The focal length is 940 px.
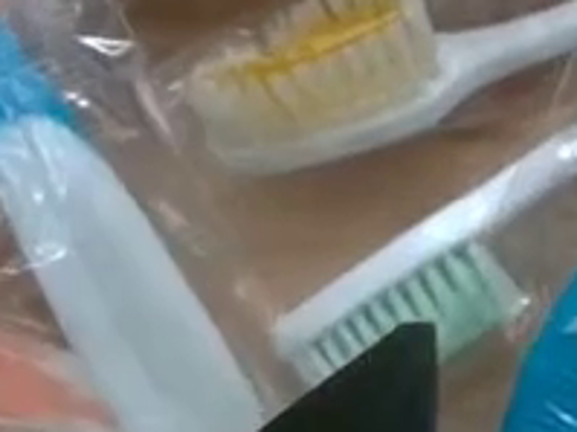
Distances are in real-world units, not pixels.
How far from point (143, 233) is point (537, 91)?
5.1 cm

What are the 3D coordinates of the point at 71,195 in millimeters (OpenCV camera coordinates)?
(-23, -2, 112)

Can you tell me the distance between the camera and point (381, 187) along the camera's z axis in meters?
0.126

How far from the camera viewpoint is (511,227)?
0.398 ft

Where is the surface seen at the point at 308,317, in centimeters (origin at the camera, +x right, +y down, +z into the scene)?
(0.3, 1.4, 12.9)

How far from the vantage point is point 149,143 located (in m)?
0.129

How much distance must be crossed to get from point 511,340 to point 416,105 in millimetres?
36

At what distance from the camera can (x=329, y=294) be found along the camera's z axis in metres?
0.128

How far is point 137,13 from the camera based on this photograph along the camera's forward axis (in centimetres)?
12.7

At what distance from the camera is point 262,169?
126 mm

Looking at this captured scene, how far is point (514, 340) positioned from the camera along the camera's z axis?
126mm

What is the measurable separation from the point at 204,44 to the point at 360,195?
28 millimetres

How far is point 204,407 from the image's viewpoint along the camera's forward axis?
0.380ft

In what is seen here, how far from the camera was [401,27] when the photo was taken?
110 millimetres

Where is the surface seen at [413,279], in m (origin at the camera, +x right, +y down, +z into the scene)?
(0.017, 0.008, 0.124)

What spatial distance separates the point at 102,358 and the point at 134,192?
2.4cm
